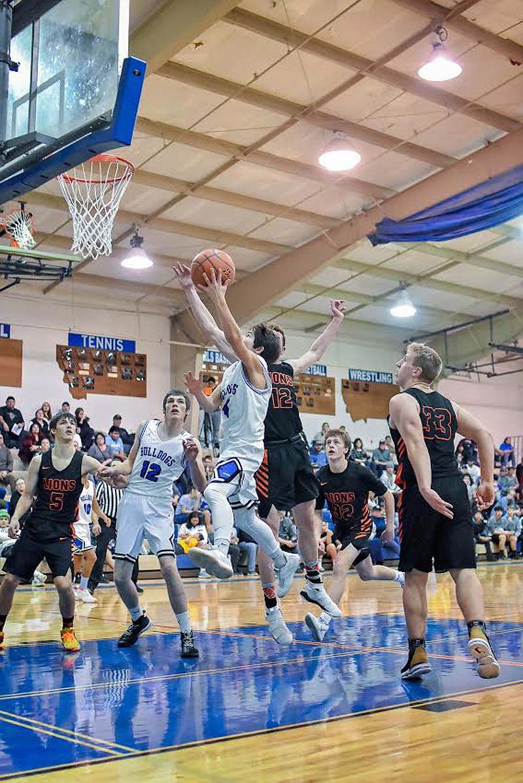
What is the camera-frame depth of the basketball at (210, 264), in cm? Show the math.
Edge pixels: (190, 267), (235, 267)
Actual size across the view: about 32.9 cm
Size in the image = 235 - 190 = 45 px
Focal length: about 860 px
Depth = focal length * actual size / size in the image = 860 * 32.9 / 45 = 628.8 cm
